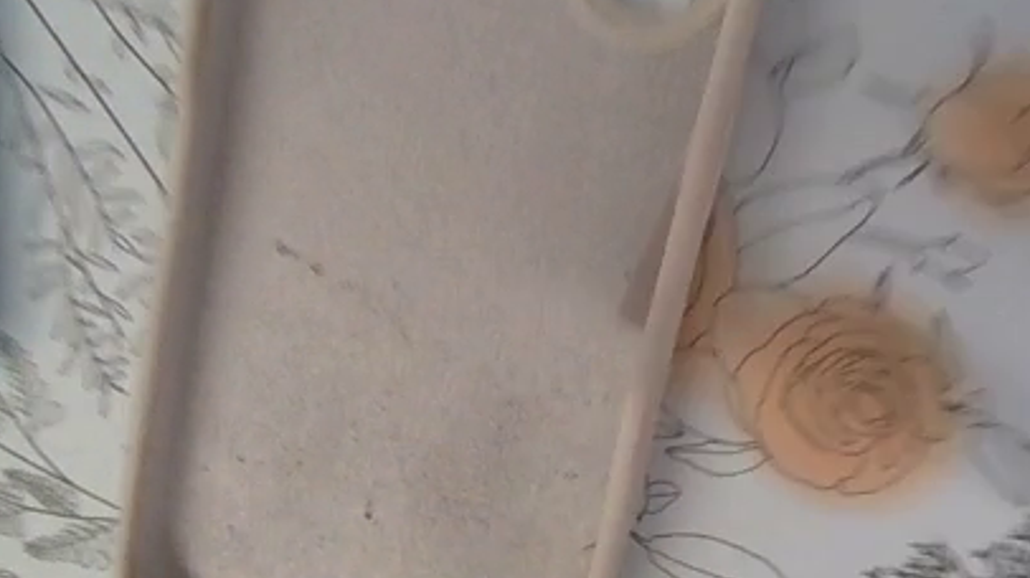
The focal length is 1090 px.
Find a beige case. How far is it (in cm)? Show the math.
Pixel: (447, 257)
Endpoints: (175, 165), (693, 266)
Size in pixels = √((693 − 175)² + (266 − 165)²) = 528 px
True size ≈ 7.9 cm
Distance = focal length × true size / size in pixels = 1090 × 7.9 / 528 = 16.3 cm
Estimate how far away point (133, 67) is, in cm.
16.6
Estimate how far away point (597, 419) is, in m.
0.158
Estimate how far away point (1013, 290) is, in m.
0.140
